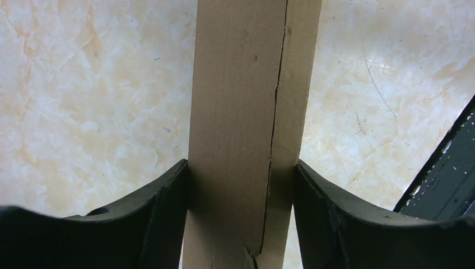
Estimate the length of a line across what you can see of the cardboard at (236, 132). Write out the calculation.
True span ≈ 5.5 cm
Edge pixels: (190, 130), (301, 137)
Apparent span = √((301 - 190)² + (137 - 130)²) = 111 px
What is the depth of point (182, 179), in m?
0.123
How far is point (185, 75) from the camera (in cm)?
30.7
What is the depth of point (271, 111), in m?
0.099
